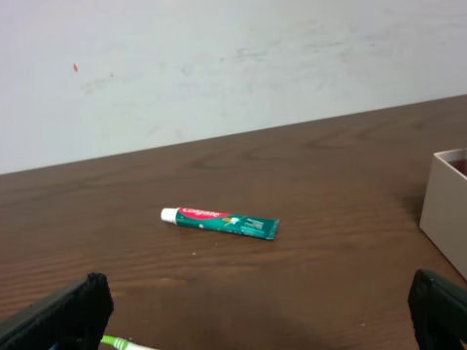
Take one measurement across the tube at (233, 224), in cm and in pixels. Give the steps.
True size ≈ 14.4 cm
Opposite edges: (160, 214), (275, 230)
Size in pixels = √((275 - 160)² + (230 - 214)²) = 116 px
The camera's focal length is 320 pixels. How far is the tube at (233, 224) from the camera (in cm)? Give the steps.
Depth = focal length × true size / size in pixels = 320 × 14.4 / 116 = 39.7 cm
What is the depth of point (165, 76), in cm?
54.7
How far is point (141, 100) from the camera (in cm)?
56.2
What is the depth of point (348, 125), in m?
0.595
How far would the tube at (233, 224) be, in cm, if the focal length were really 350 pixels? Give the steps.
Depth = focal length × true size / size in pixels = 350 × 14.4 / 116 = 43.4 cm
